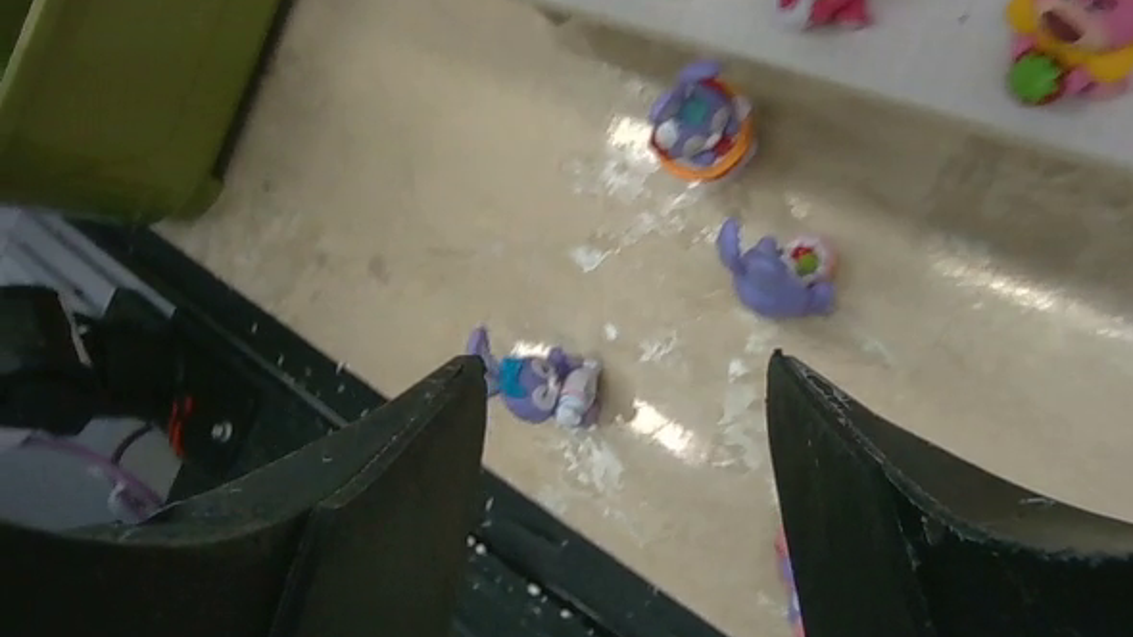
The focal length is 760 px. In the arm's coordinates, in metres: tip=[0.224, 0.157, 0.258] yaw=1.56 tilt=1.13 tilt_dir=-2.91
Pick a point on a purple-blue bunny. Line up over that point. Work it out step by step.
Purple-blue bunny: at (778, 281)
Where the gripper would land: (853, 399)
Offset right in the picture ≈ -0.019 m
Offset up in the picture ≈ 0.050 m
Picture right, in the arm's axes = (cos(yaw), sin(yaw)) = (cos(1.56), sin(1.56)) = (0.011, 1.000)
Picture up, in the arm's axes = (-sin(yaw), cos(yaw)) = (-1.000, 0.011)
Move = offset right × picture right + offset up × picture up = -0.019 × (0.011, 1.000) + 0.050 × (-1.000, 0.011) = (-0.050, -0.018) m
Target = tip + move = (0.224, 0.157) + (-0.050, -0.018) = (0.174, 0.139) m
Distance to move = √((-0.050)² + (-0.018)²) = 0.053 m
Lined up already (within 0.02 m)? 0.053 ≥ 0.02, so no
